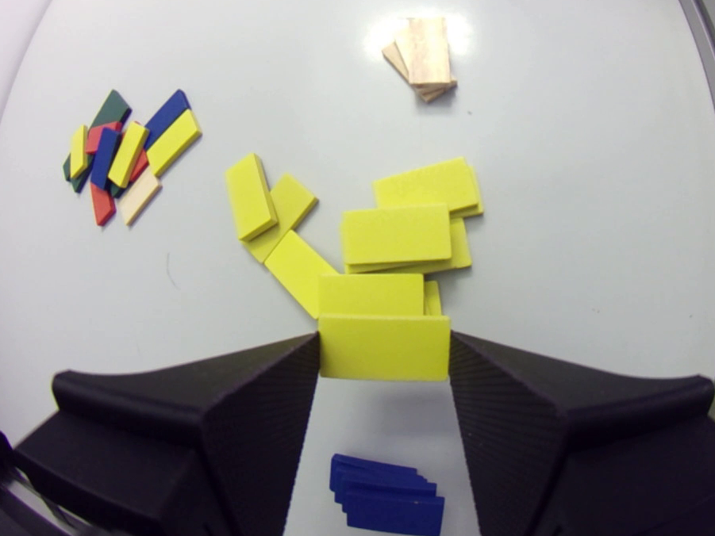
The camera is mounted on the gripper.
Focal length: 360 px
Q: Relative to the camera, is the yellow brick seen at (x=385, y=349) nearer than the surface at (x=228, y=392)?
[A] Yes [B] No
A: B
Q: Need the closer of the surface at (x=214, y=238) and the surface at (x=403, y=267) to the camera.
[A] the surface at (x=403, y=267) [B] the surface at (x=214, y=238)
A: A
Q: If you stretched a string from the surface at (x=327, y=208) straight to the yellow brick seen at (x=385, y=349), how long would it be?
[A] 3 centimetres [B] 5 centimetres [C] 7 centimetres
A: C
